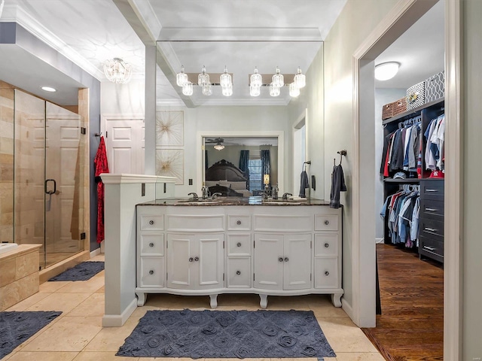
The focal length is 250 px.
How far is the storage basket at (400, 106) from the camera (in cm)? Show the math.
Edges: (405, 97), (392, 116)
Real size ≈ 36.9 cm
Size in the image = √((405 - 392)² + (116 - 97)²) = 23 px
Distance from the camera = focal length × real size / size in the image = 250 × 36.9 / 23 = 401.1 cm
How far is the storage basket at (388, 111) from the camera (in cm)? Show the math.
Edges: (387, 103), (387, 119)
Real size ≈ 26.4 cm
Size in the image = 119 - 103 = 16 px
Distance from the camera = focal length × real size / size in the image = 250 × 26.4 / 16 = 412.5 cm
